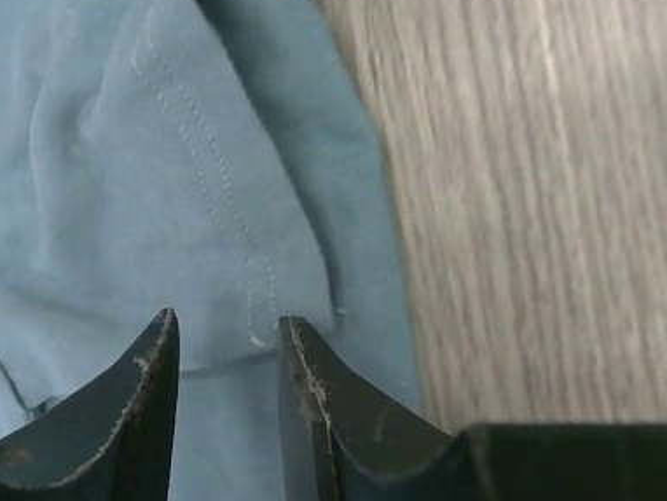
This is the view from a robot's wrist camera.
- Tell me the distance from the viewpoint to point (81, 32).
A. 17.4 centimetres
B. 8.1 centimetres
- A
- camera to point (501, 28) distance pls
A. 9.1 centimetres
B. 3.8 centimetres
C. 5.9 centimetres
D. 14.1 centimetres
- D
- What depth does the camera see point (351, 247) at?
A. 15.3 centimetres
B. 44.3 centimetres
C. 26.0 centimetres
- A
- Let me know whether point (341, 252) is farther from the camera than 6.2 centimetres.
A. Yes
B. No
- A
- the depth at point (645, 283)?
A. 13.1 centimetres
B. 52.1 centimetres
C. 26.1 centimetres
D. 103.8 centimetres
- A
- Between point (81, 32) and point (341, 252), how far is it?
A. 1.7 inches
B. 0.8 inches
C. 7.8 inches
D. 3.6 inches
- D
